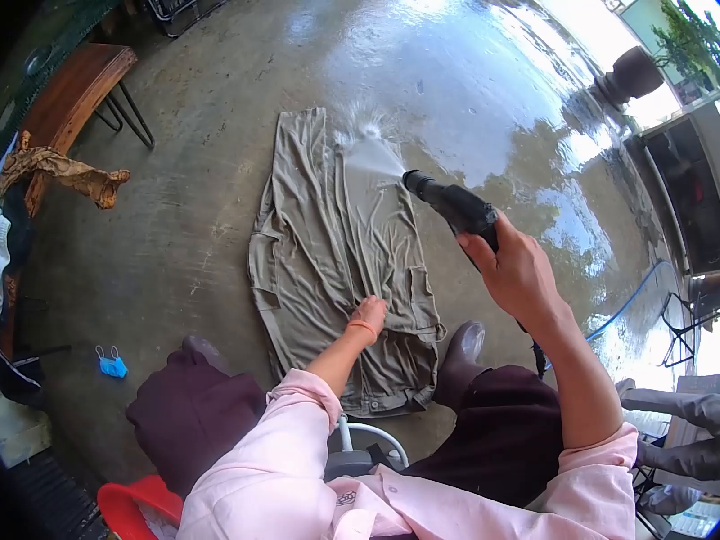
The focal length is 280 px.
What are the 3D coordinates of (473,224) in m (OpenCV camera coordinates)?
(0.101, -0.041, 0.230)

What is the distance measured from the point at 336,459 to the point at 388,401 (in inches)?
9.06

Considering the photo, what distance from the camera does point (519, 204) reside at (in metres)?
0.785

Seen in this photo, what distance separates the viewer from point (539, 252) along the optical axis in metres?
0.227

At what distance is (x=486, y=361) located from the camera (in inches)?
28.20

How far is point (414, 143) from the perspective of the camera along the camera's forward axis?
75.1 cm

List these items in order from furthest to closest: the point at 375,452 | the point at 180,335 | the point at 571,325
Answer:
the point at 180,335
the point at 375,452
the point at 571,325

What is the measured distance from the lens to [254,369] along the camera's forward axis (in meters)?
0.637

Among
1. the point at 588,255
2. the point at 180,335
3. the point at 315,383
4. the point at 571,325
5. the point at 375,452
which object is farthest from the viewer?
the point at 588,255

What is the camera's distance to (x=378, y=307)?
594 mm

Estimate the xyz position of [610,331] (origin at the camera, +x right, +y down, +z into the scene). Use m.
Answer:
(1.073, 0.277, 0.809)

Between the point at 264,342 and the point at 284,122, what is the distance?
606mm

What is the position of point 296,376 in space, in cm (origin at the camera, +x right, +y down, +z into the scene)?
(-8.9, 14.4, 35.2)

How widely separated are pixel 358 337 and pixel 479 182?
0.611m

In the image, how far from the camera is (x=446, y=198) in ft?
0.846

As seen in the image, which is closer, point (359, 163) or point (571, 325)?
point (571, 325)

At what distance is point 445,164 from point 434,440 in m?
0.813

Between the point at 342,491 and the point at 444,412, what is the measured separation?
0.570 m

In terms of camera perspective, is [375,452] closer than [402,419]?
Yes

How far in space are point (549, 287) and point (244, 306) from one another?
0.626m

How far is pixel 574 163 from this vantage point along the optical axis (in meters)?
0.905

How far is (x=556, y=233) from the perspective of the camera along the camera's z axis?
0.806 meters

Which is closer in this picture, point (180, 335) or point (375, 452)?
point (375, 452)
